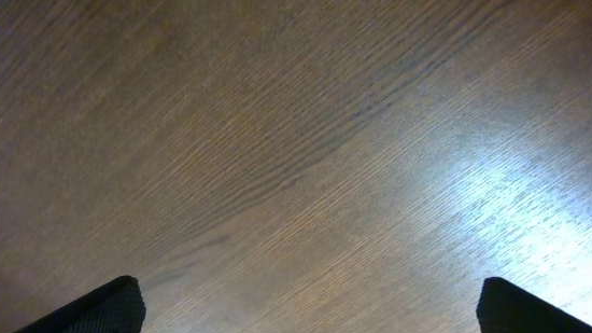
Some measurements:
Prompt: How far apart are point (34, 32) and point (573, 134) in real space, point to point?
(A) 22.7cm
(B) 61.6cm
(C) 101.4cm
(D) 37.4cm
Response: (D) 37.4cm

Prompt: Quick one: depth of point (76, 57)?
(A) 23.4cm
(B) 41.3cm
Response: (A) 23.4cm

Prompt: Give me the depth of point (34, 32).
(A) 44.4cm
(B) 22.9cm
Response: (B) 22.9cm

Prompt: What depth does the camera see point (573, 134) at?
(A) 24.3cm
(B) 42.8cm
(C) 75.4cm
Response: (A) 24.3cm

